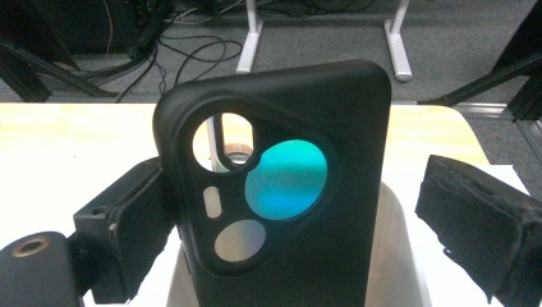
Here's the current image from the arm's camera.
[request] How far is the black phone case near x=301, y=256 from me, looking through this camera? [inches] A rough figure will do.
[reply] 4 inches
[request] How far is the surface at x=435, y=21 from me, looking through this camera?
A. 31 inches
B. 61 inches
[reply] B
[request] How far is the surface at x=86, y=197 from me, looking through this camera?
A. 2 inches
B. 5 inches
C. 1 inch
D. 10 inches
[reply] D
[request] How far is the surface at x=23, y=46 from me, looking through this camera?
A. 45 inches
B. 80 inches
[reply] A
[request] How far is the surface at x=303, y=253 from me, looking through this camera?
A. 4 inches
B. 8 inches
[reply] A
